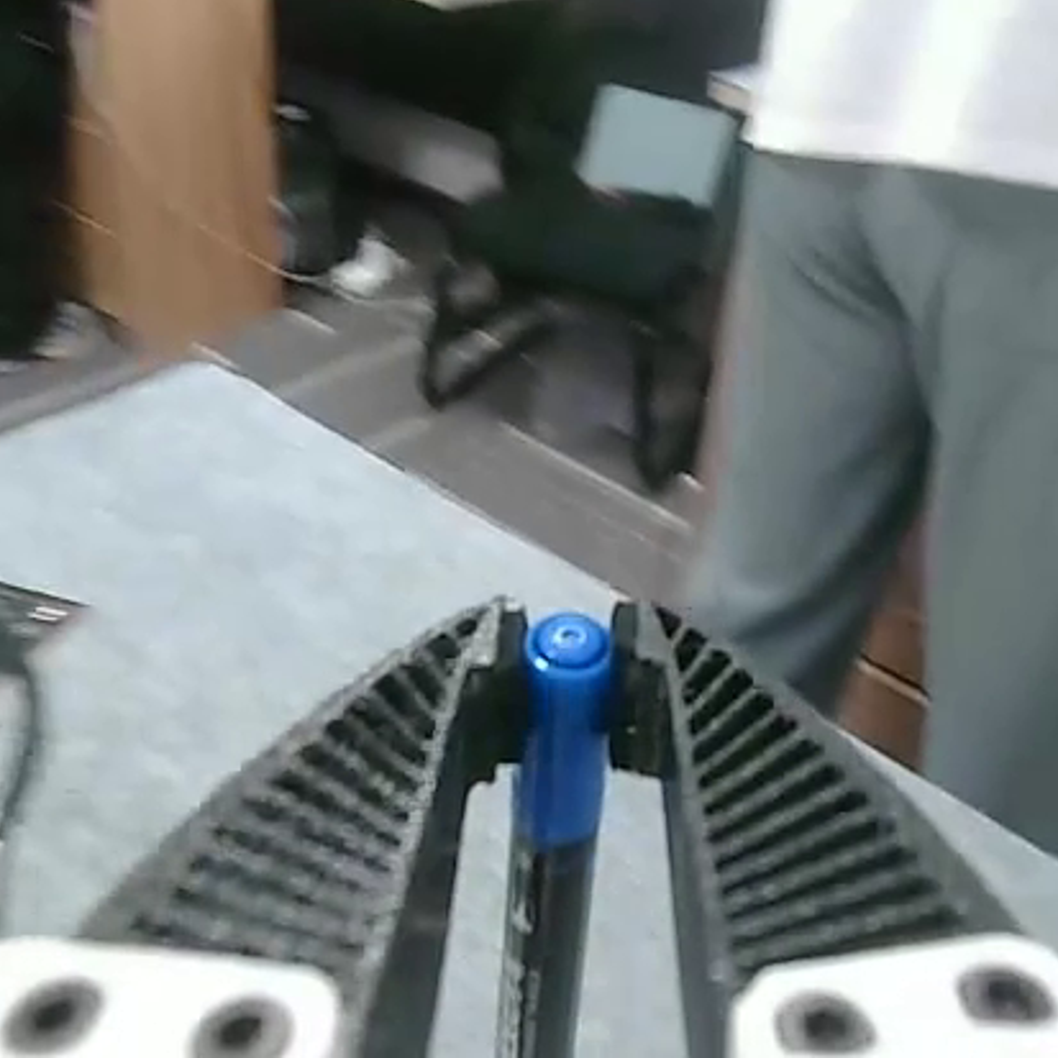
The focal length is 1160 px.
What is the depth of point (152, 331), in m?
1.907
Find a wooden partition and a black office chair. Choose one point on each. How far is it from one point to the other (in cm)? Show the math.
Wooden partition: pixel (165, 73), depth ≈ 169.5 cm
Black office chair: pixel (575, 244), depth ≈ 161.1 cm
Gap in the image plane ≈ 65.4 cm
Depth gap = 169.5 − 161.1 = 8.4 cm
Straight-line distance = √(gap in the image plane² + depth gap²) = √(65.4² + 8.4²) = 65.9 cm
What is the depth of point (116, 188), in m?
1.774
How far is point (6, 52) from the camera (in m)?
1.602
